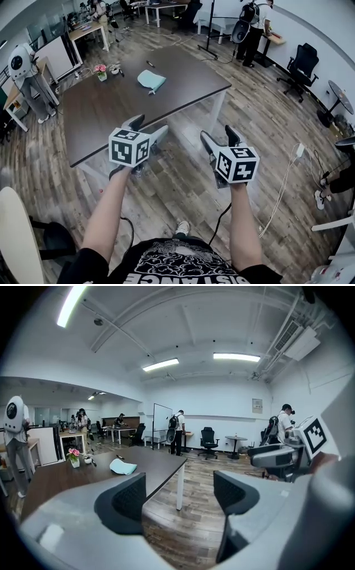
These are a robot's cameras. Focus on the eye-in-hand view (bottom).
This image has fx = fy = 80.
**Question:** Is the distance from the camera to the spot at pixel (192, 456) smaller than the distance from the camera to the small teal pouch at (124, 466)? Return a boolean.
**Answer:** false

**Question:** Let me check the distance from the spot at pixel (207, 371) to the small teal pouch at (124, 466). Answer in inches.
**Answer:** approx. 137.6 in

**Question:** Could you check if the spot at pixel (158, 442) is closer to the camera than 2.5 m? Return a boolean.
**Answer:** false

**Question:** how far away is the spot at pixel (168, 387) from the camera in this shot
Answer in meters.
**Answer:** approx. 3.578 m

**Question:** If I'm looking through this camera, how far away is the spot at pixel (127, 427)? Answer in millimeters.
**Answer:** approx. 4162 mm

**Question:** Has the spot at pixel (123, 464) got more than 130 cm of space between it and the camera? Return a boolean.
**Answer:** false

